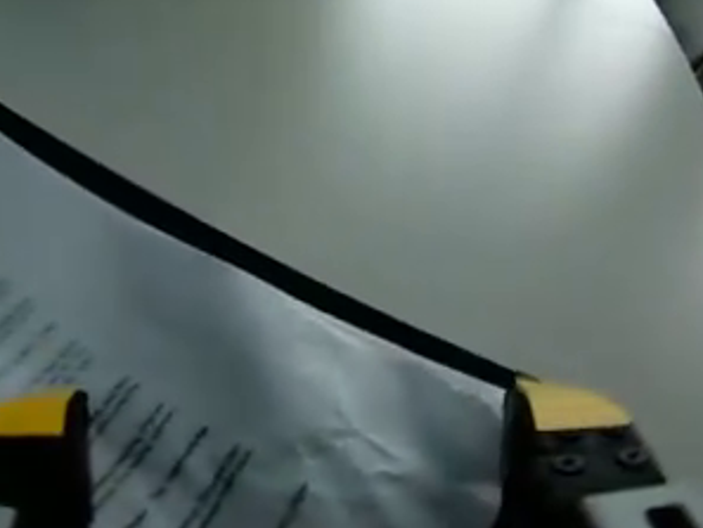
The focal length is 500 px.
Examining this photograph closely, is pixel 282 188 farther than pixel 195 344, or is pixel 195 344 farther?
pixel 282 188

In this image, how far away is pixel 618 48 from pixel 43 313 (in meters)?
0.476

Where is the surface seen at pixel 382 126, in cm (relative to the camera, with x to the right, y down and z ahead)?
(1.6, -6.6, 23.7)

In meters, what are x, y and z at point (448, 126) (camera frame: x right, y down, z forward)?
(0.051, -0.069, 0.248)

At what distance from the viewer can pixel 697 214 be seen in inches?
9.38

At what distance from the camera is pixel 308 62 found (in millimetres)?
267

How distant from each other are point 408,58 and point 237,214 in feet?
0.558

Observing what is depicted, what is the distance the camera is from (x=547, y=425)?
0.091 meters

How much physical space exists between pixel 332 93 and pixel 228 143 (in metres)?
0.070

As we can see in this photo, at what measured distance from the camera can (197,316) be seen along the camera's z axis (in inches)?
5.65

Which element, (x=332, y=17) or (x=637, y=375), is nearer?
(x=637, y=375)

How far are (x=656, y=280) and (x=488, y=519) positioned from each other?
14.4 cm

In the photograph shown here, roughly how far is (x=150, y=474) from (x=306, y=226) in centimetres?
10.8

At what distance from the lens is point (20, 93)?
20.8cm

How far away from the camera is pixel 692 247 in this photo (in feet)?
0.720

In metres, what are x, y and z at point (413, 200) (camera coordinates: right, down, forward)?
(0.026, -0.026, 0.207)

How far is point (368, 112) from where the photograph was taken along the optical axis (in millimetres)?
243

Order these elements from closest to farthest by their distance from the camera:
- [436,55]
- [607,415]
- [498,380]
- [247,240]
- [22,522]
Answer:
[22,522]
[607,415]
[498,380]
[247,240]
[436,55]

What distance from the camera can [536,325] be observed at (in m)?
0.175

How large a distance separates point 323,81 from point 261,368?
0.579 ft

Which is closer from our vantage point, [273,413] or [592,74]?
[273,413]

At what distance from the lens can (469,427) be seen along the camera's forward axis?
136 mm

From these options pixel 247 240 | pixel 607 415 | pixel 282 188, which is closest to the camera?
pixel 607 415
